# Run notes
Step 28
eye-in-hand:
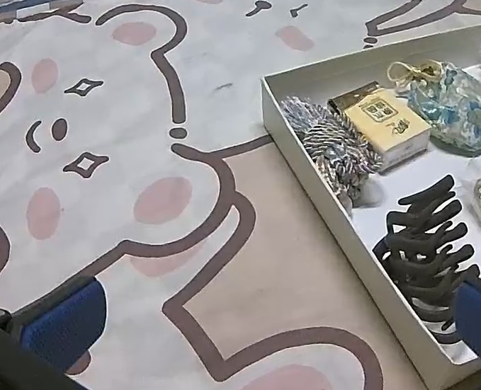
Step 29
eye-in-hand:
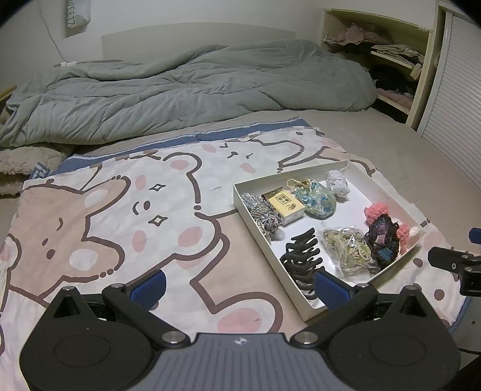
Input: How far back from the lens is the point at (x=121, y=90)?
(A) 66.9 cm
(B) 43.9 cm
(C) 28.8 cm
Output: (A)
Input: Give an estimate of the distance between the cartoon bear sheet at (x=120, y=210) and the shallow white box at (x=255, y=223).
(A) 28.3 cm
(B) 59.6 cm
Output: (A)
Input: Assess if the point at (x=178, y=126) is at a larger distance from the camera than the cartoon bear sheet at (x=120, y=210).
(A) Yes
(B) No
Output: (A)
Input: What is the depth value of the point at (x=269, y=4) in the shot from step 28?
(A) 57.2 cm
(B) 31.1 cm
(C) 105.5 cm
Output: (A)
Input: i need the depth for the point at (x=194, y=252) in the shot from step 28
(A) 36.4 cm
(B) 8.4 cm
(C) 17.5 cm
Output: (A)
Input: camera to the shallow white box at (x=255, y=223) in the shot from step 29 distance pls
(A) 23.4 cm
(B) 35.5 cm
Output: (B)
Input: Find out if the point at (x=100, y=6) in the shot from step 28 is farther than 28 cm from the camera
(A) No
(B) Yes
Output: (B)
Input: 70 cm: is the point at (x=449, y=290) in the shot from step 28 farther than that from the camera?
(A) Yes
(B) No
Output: (B)
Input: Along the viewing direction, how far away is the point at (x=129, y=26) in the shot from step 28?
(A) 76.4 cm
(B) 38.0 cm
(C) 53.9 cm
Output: (C)
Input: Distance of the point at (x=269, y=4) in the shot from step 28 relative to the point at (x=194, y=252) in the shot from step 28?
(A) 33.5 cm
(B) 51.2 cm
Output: (A)
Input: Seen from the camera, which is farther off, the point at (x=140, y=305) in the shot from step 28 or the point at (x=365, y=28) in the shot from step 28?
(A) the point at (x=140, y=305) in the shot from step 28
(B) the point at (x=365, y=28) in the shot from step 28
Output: (B)
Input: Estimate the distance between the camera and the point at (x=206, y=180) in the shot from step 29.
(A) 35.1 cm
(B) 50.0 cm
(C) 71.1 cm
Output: (B)
